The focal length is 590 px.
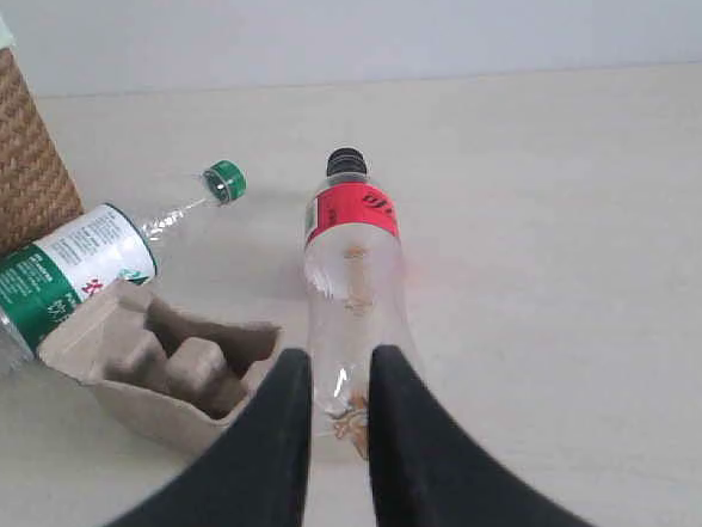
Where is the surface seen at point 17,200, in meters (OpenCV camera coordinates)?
(-0.233, -0.044, 0.410)

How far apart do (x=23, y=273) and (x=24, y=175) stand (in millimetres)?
95

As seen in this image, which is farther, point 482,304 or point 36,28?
point 36,28

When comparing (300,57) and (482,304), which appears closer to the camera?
(482,304)

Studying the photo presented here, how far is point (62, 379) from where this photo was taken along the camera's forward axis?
363 millimetres

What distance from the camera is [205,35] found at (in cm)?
65.0

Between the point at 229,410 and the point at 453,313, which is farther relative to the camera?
the point at 453,313

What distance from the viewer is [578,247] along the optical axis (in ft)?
1.313

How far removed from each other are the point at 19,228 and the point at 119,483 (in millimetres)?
213

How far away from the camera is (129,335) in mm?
321

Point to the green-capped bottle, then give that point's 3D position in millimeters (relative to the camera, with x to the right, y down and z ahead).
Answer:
[63, 269], at (-176, 3, 361)

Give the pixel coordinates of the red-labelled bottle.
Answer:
(350, 269)

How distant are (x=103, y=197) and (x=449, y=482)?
0.517m

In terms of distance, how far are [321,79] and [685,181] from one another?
15.34 inches

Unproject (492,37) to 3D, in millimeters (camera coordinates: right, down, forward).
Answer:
(147, -235, 607)

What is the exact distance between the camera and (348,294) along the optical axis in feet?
1.261

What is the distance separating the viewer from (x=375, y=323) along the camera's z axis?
36.8 cm

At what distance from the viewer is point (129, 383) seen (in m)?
0.313

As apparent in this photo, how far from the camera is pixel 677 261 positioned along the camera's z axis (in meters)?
0.381
